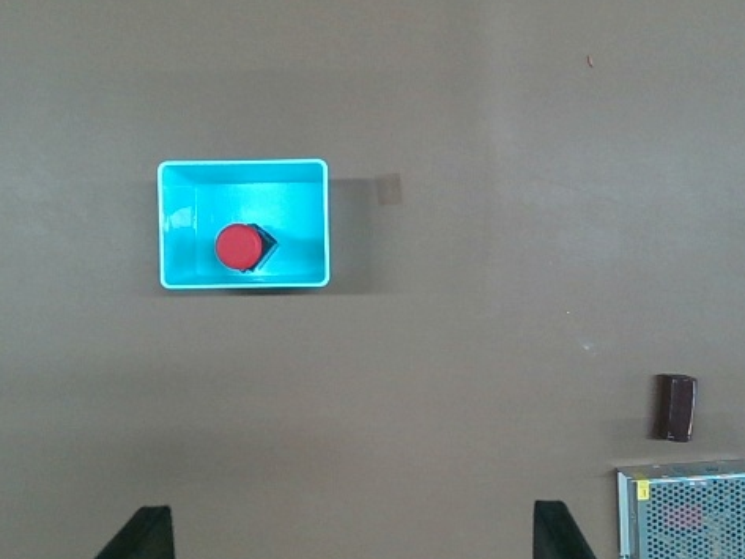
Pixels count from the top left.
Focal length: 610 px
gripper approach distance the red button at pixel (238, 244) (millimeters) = 351
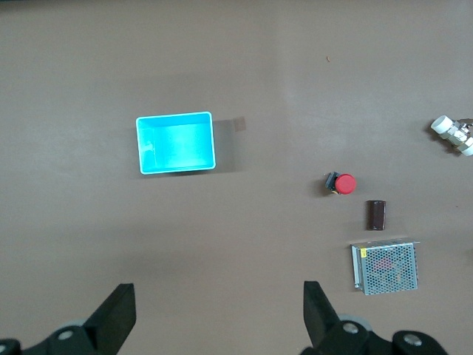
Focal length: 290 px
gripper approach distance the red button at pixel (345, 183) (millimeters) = 375
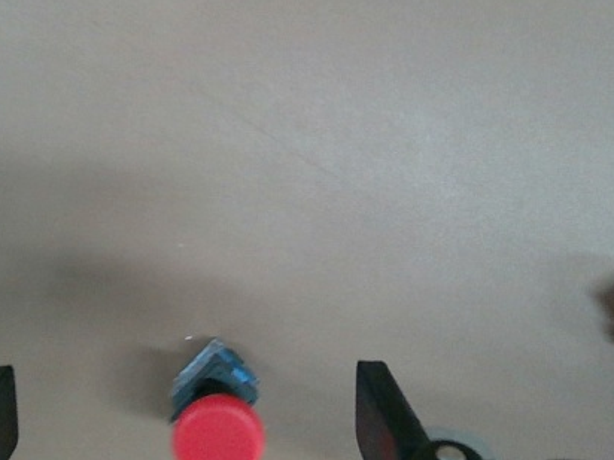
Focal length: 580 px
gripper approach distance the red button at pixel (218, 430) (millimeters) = 70
